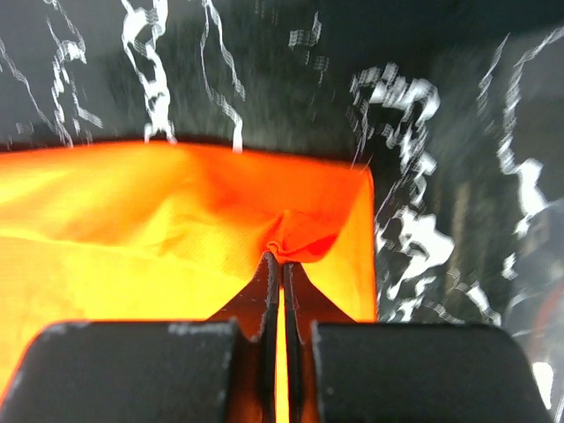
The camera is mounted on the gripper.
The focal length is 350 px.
Question: Can you tell how far the table at pixel 440,106 is from the camera? Tell me briefly.
Answer: That's 16.3 cm.

Question: Can you tell how far the shirt at pixel 133,220 is from the camera? Tell me briefly.
Answer: That's 20.2 cm.

Question: Can you tell how far the surface at 376,77 is from the camera? Tell me briefly.
Answer: That's 16.4 cm.

Question: Can you tell how far the surface at 265,55 is from the camera? Tell me briefly.
Answer: That's 17.1 cm.

Question: Can you tell how far the surface at 454,69 is from the camera? Tell me briefly.
Answer: That's 15.5 cm.

Question: Can you tell how far the surface at 461,285 is from the camera? Tell me briefly.
Answer: That's 19.8 cm.

Question: Going by depth from the camera, is the surface at 114,84 the nearer one relative to the surface at 464,60? (Y/N)
Answer: N

